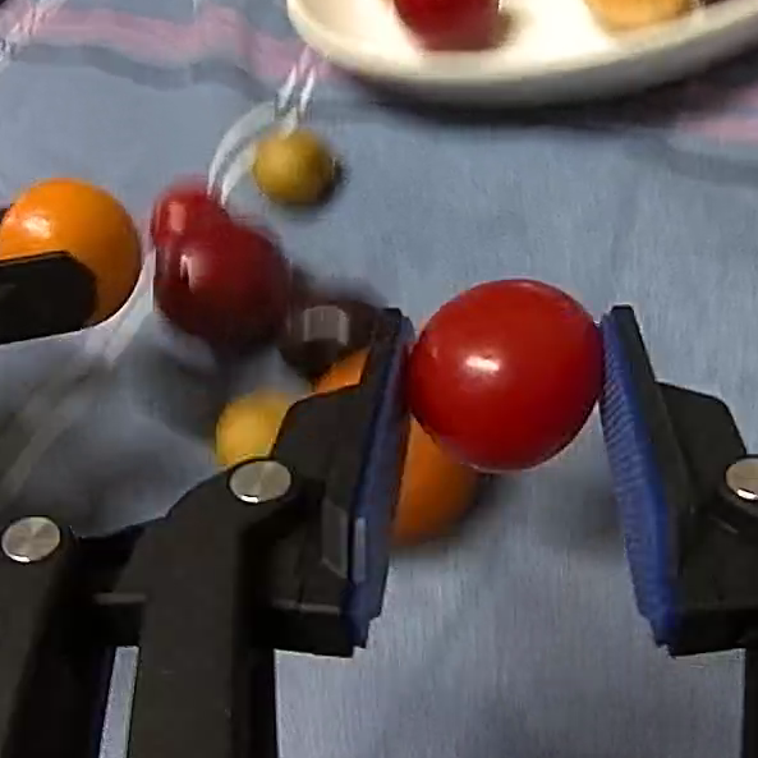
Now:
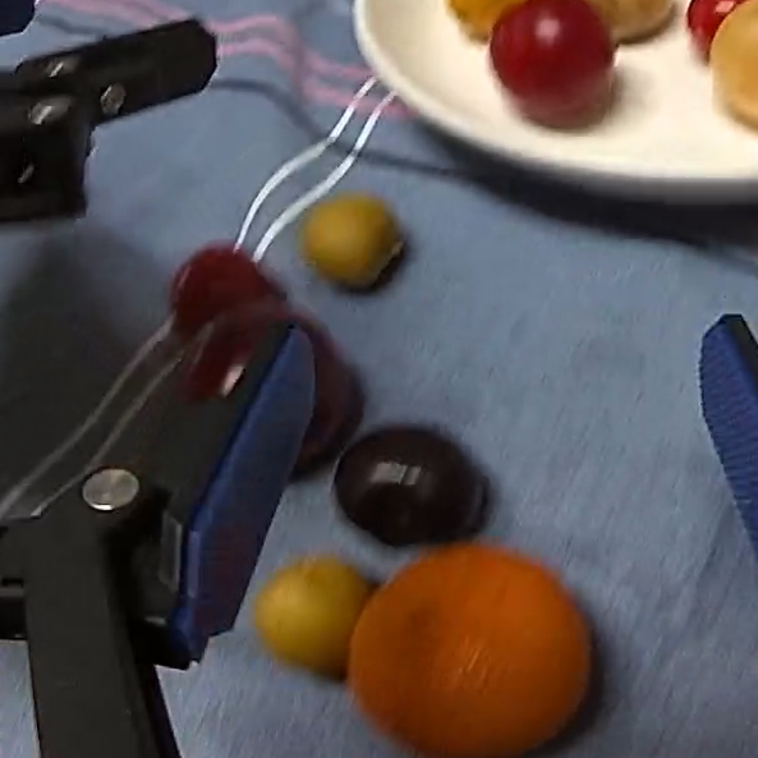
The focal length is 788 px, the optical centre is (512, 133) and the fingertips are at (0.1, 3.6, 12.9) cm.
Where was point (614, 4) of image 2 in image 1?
out of view
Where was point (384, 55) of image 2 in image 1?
[314, 23]
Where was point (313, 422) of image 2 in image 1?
[259, 304]
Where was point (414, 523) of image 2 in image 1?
[339, 355]
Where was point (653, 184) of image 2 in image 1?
[533, 89]
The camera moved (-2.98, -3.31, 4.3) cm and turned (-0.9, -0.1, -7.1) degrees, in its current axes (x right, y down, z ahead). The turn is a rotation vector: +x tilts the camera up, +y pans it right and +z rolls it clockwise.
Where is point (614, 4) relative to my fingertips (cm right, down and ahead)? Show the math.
Match in image 1: out of view, so can't triangulate
Depth by eye ≈ 26.6 cm
Right of the camera = (x - centre x) × depth / focal length = (614 - 512) × 26.6 / 788 = 3.4 cm
Down from the camera = (y - centre y) × depth / focal length = (4 - 133) × 26.6 / 788 = -4.4 cm
From the fingertips = (right, down, depth) - fingertips = (3.4, -4.4, 26.6) - (0.1, 3.6, 12.9) = (3.3, -8.0, 13.7) cm
Between the fingers? no
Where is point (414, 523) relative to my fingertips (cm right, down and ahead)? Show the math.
Match in image 1: (339, 355)
Lens distortion: too large to triangulate
Depth by eye ≈ 14.7 cm
Right of the camera ≈ -2.0 cm
Down from the camera ≈ 8.0 cm
From the fingertips = (right, down, depth) - fingertips = (-2.0, 8.0, 14.7) - (0.1, 3.6, 12.9) = (-2.1, 4.4, 1.8) cm
Between the fingers? no
